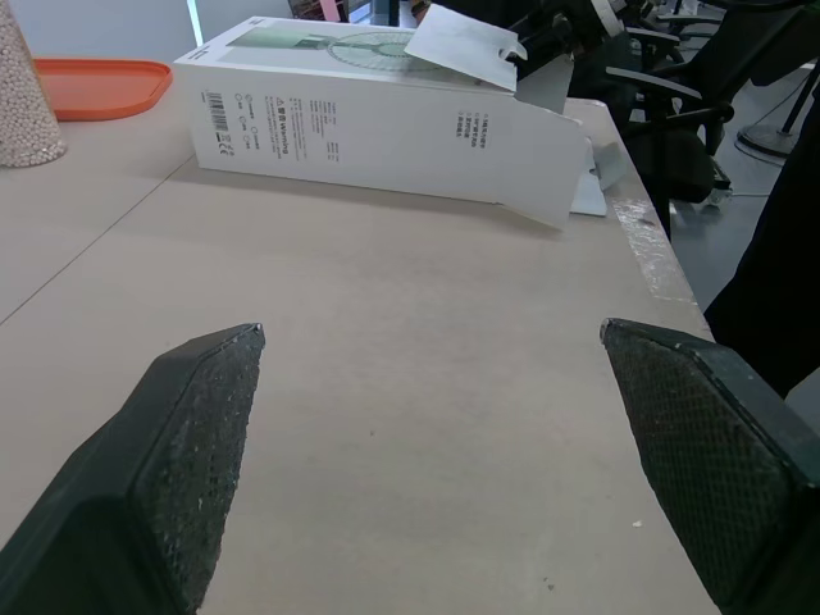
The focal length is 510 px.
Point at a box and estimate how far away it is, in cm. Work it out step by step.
Pixel: (372, 128)
Endpoints: (176, 62), (580, 130)
Apparent size = sqrt((580 - 176)^2 + (130 - 62)^2) = 410 px
Real size ≈ 28.0 cm
Distance = focal length * real size / apparent size = 510 * 28.0 / 410 = 34.8 cm
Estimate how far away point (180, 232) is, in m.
0.330
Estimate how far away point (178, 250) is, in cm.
31.5
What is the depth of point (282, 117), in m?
0.357
